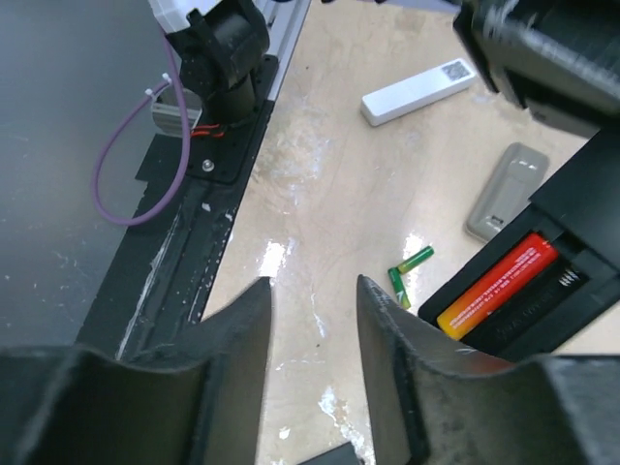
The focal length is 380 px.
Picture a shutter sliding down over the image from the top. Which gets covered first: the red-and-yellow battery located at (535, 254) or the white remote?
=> The white remote.
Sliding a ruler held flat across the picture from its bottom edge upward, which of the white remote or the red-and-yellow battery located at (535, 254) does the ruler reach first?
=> The red-and-yellow battery.
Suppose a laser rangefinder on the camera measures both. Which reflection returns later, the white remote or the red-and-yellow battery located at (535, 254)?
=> The white remote.
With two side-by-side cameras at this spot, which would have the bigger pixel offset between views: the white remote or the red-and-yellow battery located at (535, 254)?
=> The red-and-yellow battery.
